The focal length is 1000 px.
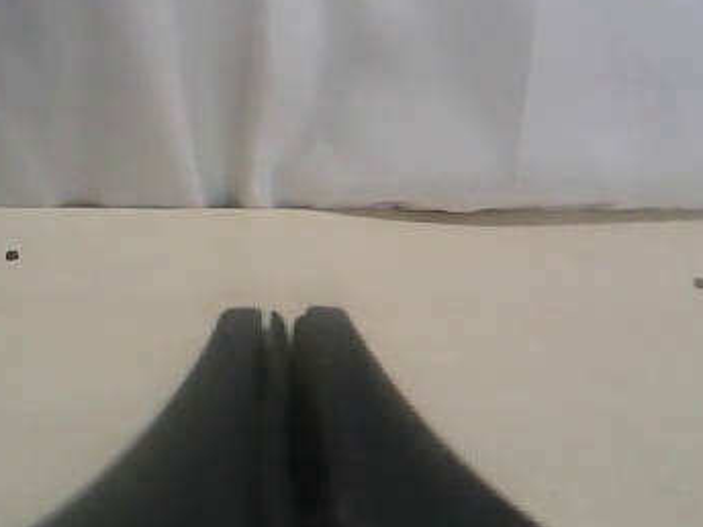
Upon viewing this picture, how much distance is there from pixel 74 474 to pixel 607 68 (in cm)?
44.3

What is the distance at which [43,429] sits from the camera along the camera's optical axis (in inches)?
19.05

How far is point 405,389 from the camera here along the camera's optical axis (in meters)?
0.533

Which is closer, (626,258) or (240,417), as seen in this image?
(240,417)

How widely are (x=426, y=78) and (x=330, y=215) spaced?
0.388 ft

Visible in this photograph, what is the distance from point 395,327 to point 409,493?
0.508 meters

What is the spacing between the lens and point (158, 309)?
58.8cm

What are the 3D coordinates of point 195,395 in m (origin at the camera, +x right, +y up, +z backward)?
(-0.014, -0.012, -0.093)

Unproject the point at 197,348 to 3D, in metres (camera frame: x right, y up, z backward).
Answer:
(-0.084, -0.046, -0.554)

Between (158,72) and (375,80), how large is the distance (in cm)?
14.6

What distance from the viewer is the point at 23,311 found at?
57.8 cm

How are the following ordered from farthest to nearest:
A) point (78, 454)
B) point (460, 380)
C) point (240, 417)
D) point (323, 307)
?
point (323, 307)
point (460, 380)
point (78, 454)
point (240, 417)

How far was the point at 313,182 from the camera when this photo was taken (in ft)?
2.347

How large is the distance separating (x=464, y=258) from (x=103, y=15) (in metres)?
0.285

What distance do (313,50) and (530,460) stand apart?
312 mm

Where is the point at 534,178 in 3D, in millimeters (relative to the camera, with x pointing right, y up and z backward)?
(130, 61, -724)

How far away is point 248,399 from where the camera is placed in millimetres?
93

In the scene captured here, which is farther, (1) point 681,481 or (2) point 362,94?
(2) point 362,94

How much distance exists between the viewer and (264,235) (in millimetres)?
682

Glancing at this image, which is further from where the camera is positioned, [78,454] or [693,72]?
[693,72]

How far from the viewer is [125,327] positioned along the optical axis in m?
0.568

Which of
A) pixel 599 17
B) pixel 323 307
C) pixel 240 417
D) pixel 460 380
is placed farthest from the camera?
pixel 599 17

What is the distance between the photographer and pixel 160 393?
1.693ft
